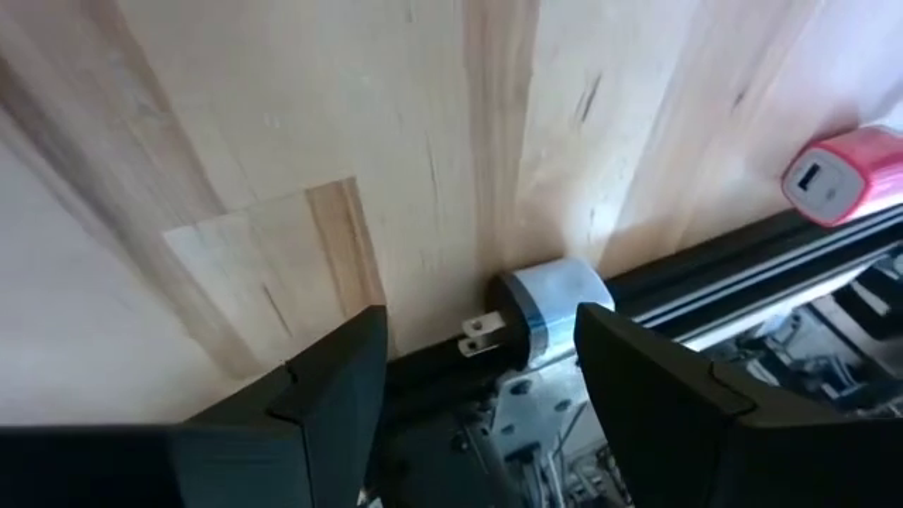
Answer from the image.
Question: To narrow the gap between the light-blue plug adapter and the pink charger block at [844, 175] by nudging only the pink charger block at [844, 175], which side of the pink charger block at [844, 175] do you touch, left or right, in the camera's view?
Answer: right

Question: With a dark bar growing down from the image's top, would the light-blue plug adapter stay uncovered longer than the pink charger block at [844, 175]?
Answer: yes

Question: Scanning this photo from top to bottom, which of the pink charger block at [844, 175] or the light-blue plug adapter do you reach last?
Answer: the light-blue plug adapter

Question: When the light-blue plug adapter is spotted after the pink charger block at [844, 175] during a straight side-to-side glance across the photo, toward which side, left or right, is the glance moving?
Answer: left

